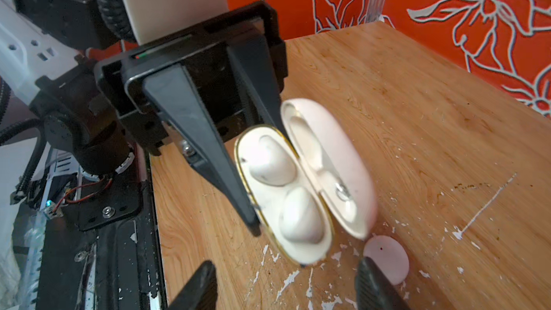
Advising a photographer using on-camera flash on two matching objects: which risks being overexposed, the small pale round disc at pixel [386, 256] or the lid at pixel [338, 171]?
the lid

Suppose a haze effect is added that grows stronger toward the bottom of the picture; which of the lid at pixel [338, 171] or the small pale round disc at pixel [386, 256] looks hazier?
the small pale round disc

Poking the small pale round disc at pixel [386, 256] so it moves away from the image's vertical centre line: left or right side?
left

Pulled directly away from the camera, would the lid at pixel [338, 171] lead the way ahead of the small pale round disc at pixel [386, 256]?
no

